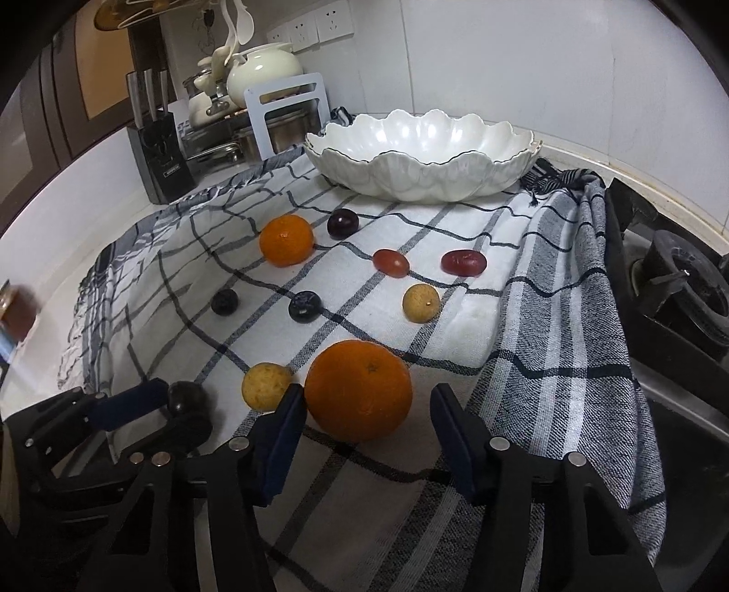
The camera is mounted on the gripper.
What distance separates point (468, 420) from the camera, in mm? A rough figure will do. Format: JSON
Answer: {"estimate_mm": 86}
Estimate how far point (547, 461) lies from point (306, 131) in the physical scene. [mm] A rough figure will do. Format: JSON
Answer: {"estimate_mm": 612}
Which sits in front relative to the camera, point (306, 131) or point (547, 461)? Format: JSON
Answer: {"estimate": "point (547, 461)"}
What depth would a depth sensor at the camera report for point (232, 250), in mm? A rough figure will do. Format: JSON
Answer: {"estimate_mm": 254}
